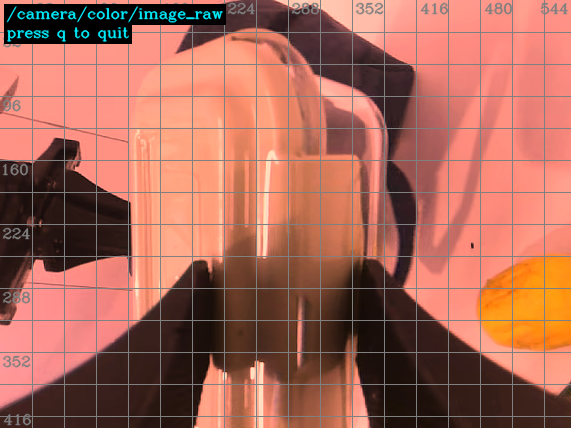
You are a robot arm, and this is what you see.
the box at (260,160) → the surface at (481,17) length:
0.309 meters
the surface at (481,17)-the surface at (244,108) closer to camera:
The surface at (244,108)
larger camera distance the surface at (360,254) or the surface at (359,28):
The surface at (359,28)
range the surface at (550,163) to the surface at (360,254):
0.218 meters
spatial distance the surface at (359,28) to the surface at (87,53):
0.638 meters
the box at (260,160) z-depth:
0.100 meters
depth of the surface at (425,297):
0.338 meters
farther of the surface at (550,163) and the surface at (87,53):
The surface at (87,53)
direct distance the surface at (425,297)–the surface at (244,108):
0.279 meters
